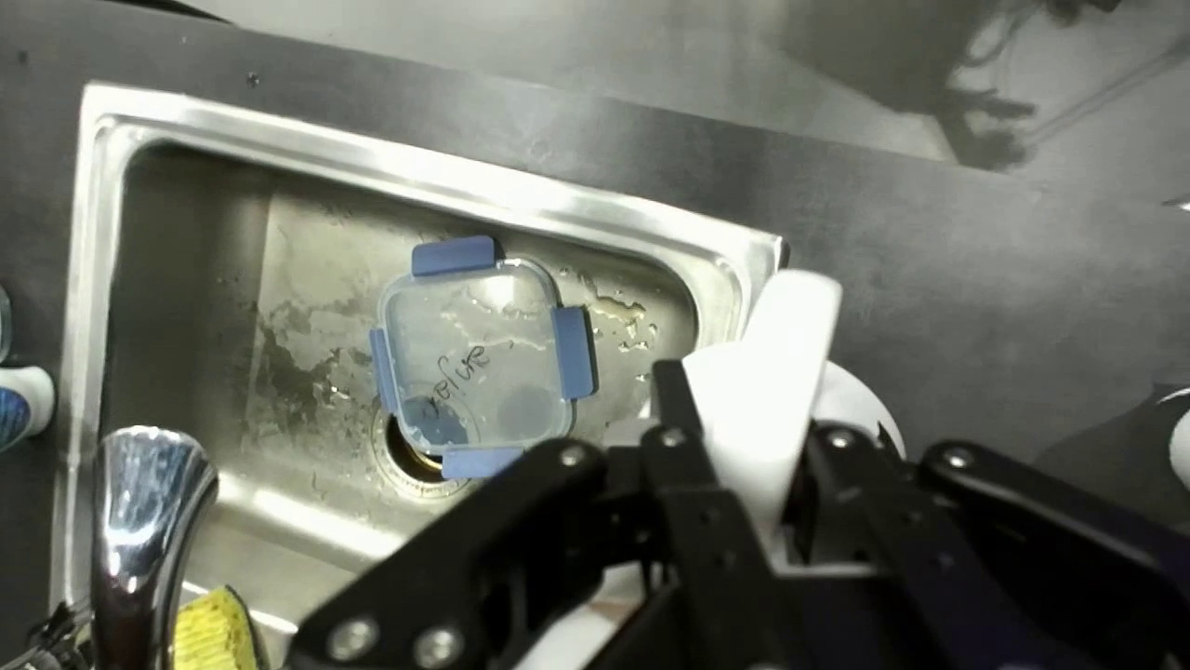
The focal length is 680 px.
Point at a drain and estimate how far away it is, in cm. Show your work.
Location: (411, 468)
Endpoints: (372, 434), (446, 496)
Apparent span = √((446 − 372)² + (496 − 434)²) = 97 px
Real span ≈ 9.6 cm
Distance from the camera = focal length × real span / apparent span = 680 × 9.6 / 97 = 67.3 cm
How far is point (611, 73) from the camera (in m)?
1.286
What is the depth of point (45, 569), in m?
0.617
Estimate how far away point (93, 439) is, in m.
0.583
